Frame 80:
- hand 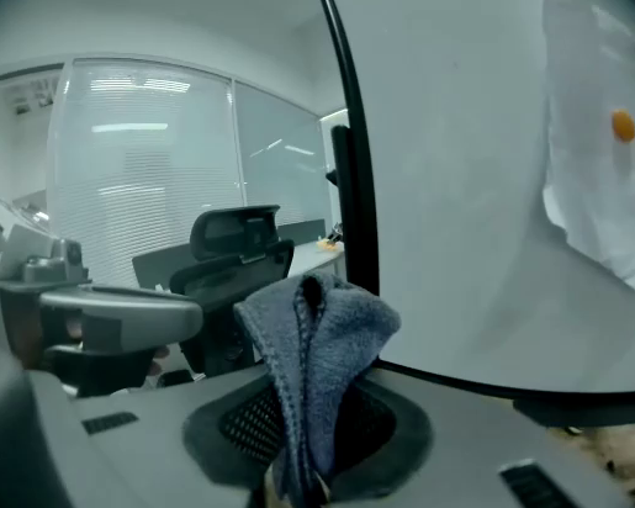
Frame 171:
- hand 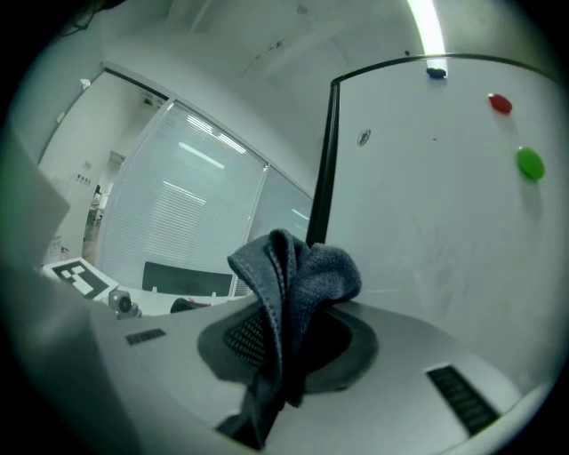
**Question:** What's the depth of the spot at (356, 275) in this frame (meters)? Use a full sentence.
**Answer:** The spot at (356, 275) has a depth from the camera of 0.078m.

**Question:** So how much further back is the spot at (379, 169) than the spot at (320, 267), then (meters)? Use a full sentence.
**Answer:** Behind the spot at (320, 267), at a greater camera distance, sits the spot at (379, 169), by 0.022m.

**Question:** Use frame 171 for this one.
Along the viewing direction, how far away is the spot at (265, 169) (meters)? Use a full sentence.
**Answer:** The range from the camera to the spot at (265, 169) is 1.585m.

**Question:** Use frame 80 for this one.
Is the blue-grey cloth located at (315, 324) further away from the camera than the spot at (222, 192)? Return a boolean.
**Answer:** false

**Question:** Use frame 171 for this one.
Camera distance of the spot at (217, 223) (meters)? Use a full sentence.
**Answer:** Relative to the camera, the spot at (217, 223) sits at a depth of 1.210m.

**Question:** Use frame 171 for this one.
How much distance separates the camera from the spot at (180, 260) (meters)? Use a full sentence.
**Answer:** The picture puts the spot at (180, 260) at a depth of 0.958m.

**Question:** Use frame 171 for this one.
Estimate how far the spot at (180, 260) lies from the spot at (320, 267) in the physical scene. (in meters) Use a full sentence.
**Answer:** The spot at (180, 260) lies at a distance from the spot at (320, 267) of about 1.332m.

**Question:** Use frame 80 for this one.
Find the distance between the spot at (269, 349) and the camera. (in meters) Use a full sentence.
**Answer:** The scene depth at the spot at (269, 349) is 0.072m.

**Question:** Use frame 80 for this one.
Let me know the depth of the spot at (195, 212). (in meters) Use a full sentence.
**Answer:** The spot at (195, 212) sits 1.133m from the camera.

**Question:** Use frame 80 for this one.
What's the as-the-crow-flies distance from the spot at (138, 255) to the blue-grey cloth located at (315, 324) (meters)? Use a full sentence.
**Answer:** The 3D distance between the spot at (138, 255) and the blue-grey cloth located at (315, 324) comes to 1.296m.

